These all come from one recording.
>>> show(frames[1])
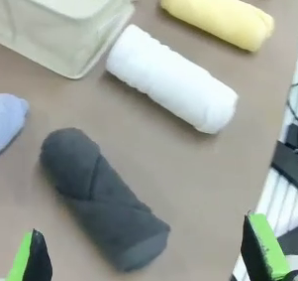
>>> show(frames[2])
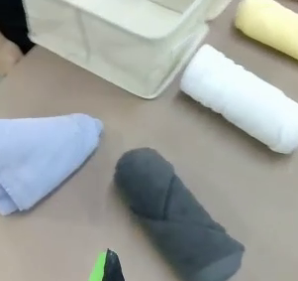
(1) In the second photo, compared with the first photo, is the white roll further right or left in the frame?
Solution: Right
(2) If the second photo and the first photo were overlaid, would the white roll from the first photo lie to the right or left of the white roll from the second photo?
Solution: Left
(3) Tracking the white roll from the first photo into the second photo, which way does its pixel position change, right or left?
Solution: Right
